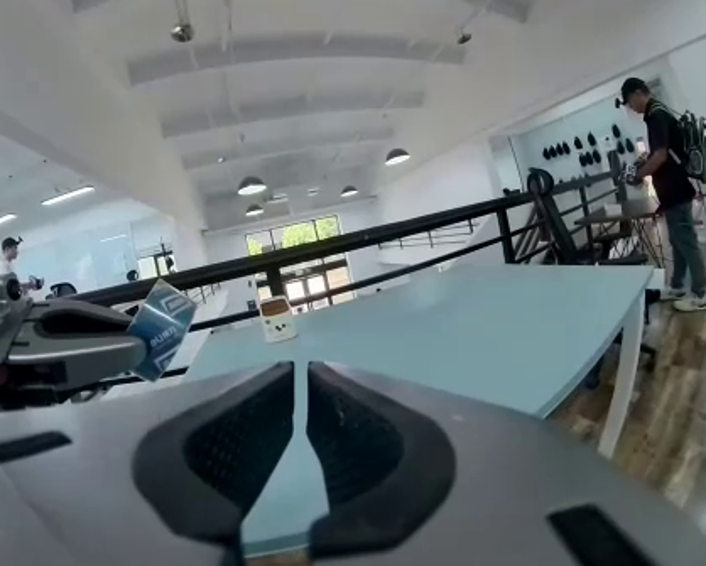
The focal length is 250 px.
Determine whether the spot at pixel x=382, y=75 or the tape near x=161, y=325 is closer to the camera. the tape near x=161, y=325
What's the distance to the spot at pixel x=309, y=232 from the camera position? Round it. 6.5 m
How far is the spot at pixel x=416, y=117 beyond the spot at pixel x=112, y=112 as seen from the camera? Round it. 3.8 m
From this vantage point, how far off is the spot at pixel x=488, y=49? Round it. 3.4 m
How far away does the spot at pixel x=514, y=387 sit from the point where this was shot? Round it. 0.4 m
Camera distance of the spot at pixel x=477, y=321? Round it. 0.6 m
